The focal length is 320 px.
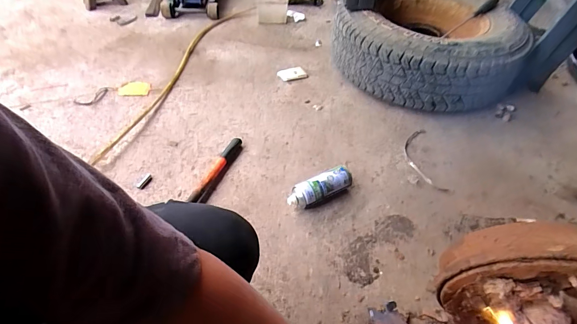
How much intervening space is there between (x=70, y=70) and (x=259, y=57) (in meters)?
0.726

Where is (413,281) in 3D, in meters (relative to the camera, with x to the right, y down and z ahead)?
(0.287, 0.275, 0.738)

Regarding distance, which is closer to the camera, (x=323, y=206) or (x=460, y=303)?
(x=460, y=303)

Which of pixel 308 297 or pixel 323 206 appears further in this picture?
pixel 323 206

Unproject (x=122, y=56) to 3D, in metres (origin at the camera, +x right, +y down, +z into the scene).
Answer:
(-0.690, -0.439, 1.339)

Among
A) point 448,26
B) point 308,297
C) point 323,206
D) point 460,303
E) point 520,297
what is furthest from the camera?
point 448,26

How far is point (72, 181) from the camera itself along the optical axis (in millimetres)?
197

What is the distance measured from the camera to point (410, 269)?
75.8 cm

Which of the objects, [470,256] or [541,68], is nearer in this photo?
[470,256]

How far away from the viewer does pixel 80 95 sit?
1.119 meters

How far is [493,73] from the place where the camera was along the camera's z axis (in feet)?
3.174

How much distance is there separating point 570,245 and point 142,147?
0.985 metres

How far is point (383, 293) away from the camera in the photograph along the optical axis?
0.718 meters

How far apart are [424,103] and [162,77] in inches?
37.17

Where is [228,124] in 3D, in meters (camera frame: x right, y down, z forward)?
(-0.199, -0.123, 1.067)

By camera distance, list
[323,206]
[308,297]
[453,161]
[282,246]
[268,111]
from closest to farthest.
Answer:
[308,297] < [282,246] < [323,206] < [453,161] < [268,111]

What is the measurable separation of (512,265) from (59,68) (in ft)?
4.990

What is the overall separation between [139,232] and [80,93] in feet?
3.682

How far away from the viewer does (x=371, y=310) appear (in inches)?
26.59

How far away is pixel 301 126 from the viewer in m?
1.074

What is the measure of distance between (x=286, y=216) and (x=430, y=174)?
1.527 feet

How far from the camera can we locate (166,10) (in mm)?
1507

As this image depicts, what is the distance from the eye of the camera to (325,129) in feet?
3.494
